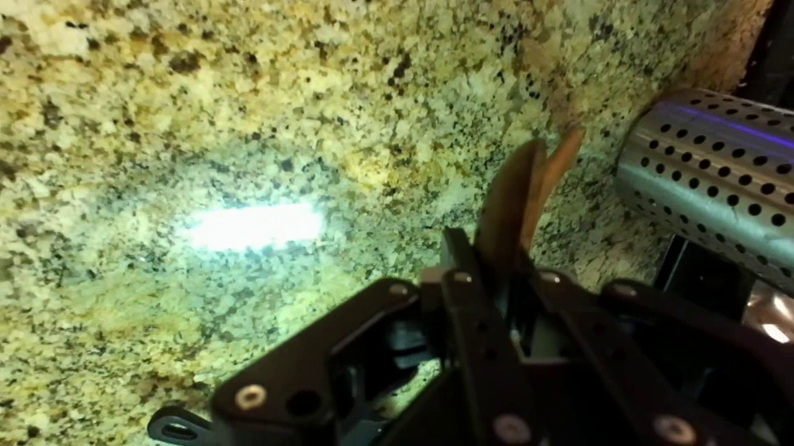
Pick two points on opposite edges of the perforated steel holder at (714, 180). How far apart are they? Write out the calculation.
Physical span ~ 11.6 cm
Opposite edges: (701, 244), (735, 97)
Span in pixels = sqrt((735 - 701)**2 + (244 - 97)**2) = 151 px
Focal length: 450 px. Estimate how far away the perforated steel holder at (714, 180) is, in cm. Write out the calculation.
Distance from the camera = focal length * physical span / span in pixels = 450 * 11.6 / 151 = 34.6 cm
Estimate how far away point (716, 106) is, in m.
0.35
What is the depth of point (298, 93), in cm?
27.6
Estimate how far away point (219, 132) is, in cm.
27.0
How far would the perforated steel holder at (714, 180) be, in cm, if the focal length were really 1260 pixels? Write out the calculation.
Distance from the camera = focal length * physical span / span in pixels = 1260 * 11.6 / 151 = 96.8 cm
